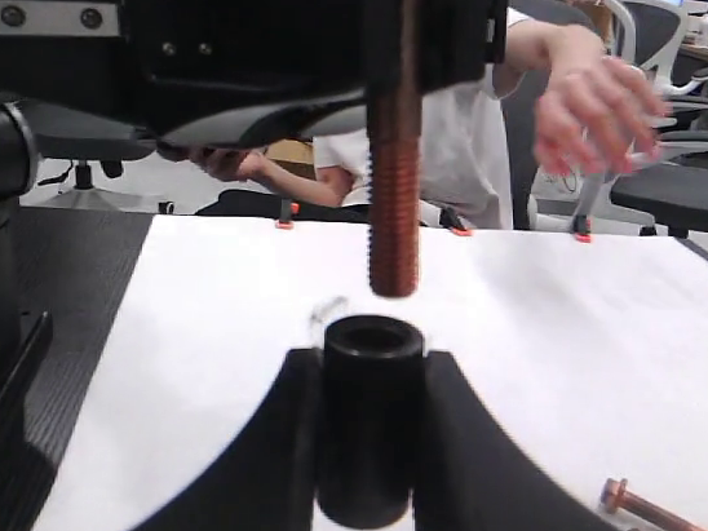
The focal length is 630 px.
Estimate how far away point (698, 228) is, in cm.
176.1
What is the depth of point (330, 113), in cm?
14.1
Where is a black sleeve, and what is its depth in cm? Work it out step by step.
Position in the image: (371, 392)
Edges: (363, 530), (378, 316)
Span in the image = √((378 − 363)² + (530 − 316)²) = 215 px
Physical span ≈ 3.8 cm
Depth = focal length × physical span / span in the image = 630 × 3.8 / 215 = 11.1 cm
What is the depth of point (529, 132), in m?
1.000
